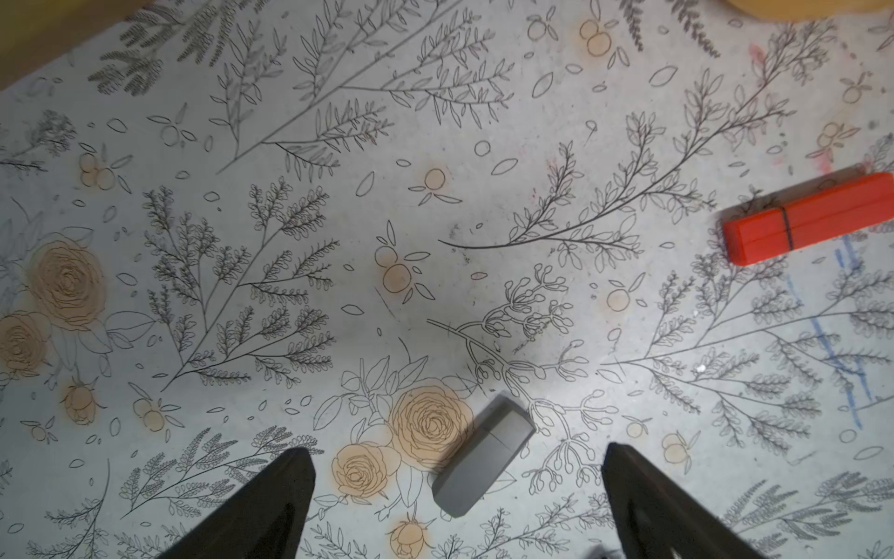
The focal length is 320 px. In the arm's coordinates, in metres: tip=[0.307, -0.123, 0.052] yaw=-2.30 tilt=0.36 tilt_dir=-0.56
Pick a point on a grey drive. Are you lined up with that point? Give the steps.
Grey drive: at (483, 455)
Going straight down, the gripper lands at: (459, 389)
Offset right in the picture ≈ 0.011 m
Offset up in the picture ≈ -0.024 m
Picture right, in the arm's axes = (cos(yaw), sin(yaw)) = (cos(-2.30), sin(-2.30)) = (-0.666, -0.746)
Picture up, in the arm's axes = (-sin(yaw), cos(yaw)) = (0.746, -0.666)
Move = offset right × picture right + offset up × picture up = 0.011 × (-0.666, -0.746) + (-0.024) × (0.746, -0.666) = (-0.025, 0.008) m
Target = tip + move = (0.307, -0.123) + (-0.025, 0.008) = (0.282, -0.115) m
Distance to move = √((-0.025)² + 0.008²) = 0.026 m
Lined up (within 0.02 m)? 0.026 ≥ 0.02, so no
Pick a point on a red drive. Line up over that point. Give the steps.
Red drive: at (813, 217)
Going straight down, the gripper lands at: (459, 389)
Offset right in the picture ≈ 0.129 m
Offset up in the picture ≈ 0.069 m
Picture right, in the arm's axes = (cos(yaw), sin(yaw)) = (cos(-2.30), sin(-2.30)) = (-0.666, -0.746)
Picture up, in the arm's axes = (-sin(yaw), cos(yaw)) = (0.746, -0.666)
Move = offset right × picture right + offset up × picture up = 0.129 × (-0.666, -0.746) + 0.069 × (0.746, -0.666) = (-0.034, -0.142) m
Target = tip + move = (0.307, -0.123) + (-0.034, -0.142) = (0.273, -0.265) m
Distance to move = √((-0.034)² + (-0.142)²) = 0.146 m
Lined up before the move (within 0.02 m)? 0.146 ≥ 0.02, so no
